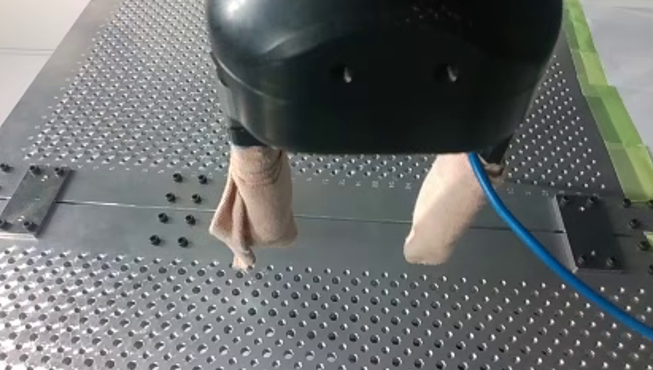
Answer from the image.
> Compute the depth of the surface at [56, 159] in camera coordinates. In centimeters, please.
Its depth is about 60.3 centimeters.
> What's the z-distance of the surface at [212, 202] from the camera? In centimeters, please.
56.1 centimeters, roughly.
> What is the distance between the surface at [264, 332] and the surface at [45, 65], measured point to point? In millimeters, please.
Estimated: 549 millimeters.
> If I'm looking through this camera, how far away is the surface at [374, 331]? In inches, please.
The camera is 18.1 inches from the surface at [374, 331].
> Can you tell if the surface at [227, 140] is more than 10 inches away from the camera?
Yep.
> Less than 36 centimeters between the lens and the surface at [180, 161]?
Nope.
